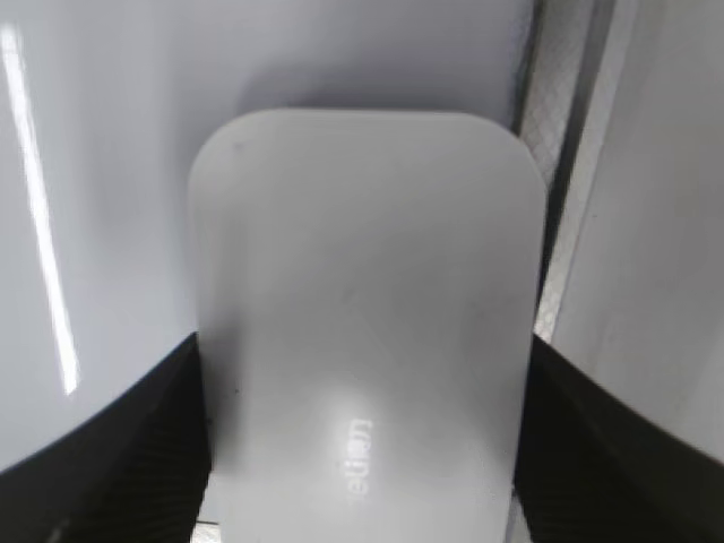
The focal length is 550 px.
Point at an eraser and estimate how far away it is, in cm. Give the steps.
Pixel: (362, 328)
Edge pixels: (199, 326), (531, 326)
Size in pixels = 531 − 199 = 332 px
Real size ≈ 5.9 cm
Distance = focal length × real size ÷ size in pixels = 550 × 5.9 ÷ 332 = 9.8 cm
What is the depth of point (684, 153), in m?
0.125
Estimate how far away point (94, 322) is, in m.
0.145
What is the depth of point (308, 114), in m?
0.090
